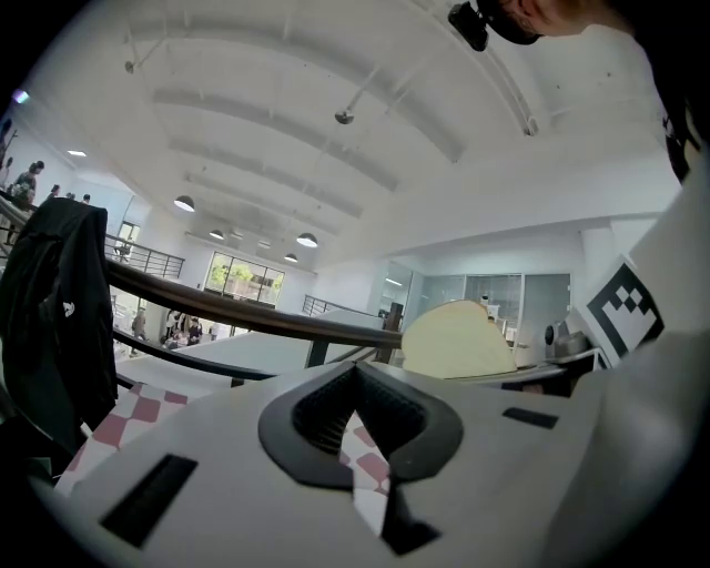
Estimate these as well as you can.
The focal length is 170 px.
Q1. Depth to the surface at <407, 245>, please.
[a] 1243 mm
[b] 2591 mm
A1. [b] 2591 mm

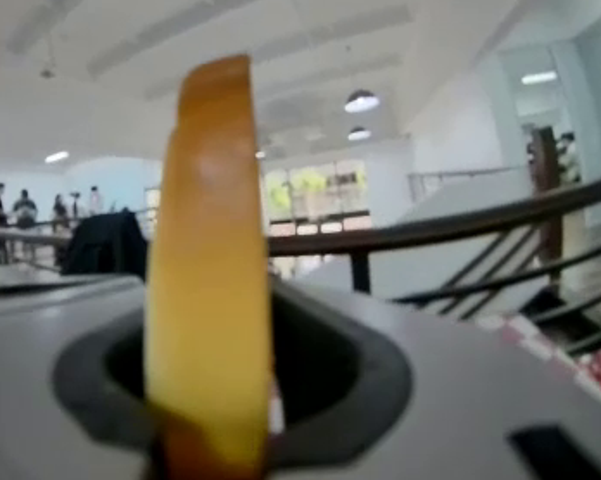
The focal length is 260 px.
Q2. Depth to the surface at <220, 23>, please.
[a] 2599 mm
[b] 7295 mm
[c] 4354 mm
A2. [a] 2599 mm

